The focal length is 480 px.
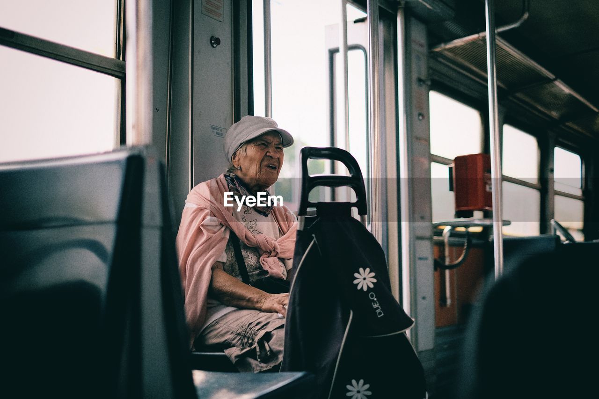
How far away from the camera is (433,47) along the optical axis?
3.87 metres

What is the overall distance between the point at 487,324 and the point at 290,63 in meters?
2.10

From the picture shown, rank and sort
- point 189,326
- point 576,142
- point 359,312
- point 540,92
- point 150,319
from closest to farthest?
point 150,319, point 359,312, point 189,326, point 540,92, point 576,142

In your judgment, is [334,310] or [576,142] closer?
[334,310]

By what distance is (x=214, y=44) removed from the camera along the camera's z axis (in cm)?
214

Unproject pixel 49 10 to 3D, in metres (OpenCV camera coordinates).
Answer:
(-0.83, -0.63, 1.58)

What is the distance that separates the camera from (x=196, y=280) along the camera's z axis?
168 centimetres

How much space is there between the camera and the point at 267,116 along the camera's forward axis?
82.4 inches

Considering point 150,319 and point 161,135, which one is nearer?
point 150,319

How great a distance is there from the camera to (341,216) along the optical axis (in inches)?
59.7

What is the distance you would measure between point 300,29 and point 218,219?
1.34 m

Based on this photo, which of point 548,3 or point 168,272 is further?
point 548,3

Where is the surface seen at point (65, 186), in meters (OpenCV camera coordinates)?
(-0.29, -0.02, 0.59)

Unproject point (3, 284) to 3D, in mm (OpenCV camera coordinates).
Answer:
(-382, 109, 614)

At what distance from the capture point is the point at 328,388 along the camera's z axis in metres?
1.30

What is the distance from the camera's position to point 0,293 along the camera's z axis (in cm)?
61

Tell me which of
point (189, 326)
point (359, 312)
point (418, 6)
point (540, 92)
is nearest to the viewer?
point (359, 312)

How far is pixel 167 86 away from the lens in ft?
6.54

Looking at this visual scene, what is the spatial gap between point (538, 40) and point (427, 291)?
9.40 ft

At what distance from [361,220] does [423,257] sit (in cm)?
209

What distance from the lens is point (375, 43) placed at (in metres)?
2.25

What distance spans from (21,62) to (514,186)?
17.9ft

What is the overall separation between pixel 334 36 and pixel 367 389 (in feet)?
7.20
